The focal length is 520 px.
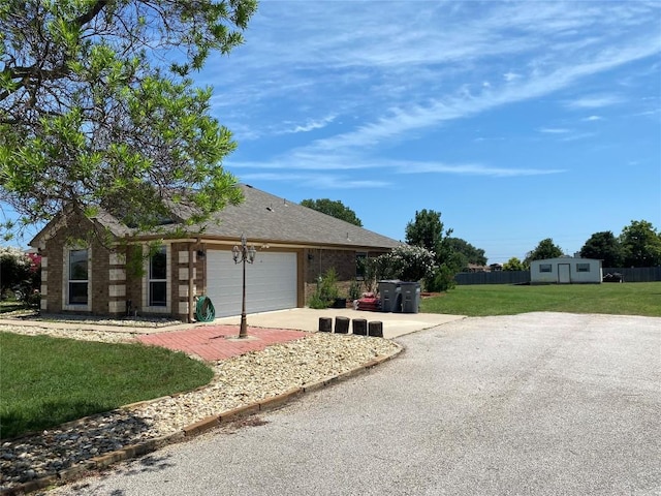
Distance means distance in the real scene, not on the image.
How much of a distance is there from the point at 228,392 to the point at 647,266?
75.4m

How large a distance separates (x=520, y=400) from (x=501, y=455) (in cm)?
214

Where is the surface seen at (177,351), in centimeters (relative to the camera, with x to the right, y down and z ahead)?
(-300, 203, 1011)

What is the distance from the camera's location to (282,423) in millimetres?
6121

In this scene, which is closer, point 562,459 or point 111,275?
point 562,459

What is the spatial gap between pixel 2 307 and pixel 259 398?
1864 centimetres

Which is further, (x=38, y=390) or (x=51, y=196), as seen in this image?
(x=38, y=390)

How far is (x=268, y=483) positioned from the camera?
4344 millimetres

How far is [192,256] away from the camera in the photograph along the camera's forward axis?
49.5ft

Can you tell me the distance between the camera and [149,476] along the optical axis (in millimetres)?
4605

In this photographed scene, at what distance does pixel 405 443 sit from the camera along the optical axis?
17.2ft

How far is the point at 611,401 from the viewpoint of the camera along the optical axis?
264 inches

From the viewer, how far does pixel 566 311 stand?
18859mm

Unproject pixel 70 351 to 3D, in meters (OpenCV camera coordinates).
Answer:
(-4.97, 1.99, 9.88)

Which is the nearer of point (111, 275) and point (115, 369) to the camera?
point (115, 369)

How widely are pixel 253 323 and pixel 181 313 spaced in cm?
212

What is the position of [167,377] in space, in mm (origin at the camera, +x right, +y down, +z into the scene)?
(-2522, 2010, 8008)

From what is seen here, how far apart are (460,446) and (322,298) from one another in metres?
15.9

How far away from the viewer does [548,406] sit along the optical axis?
648 centimetres

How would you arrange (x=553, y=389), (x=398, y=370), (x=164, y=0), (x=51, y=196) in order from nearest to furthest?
(x=51, y=196) < (x=164, y=0) < (x=553, y=389) < (x=398, y=370)

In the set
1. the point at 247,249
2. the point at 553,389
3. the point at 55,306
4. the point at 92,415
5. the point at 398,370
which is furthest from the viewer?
the point at 55,306

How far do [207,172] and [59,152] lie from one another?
1224mm

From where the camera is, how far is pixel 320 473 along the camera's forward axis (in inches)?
178
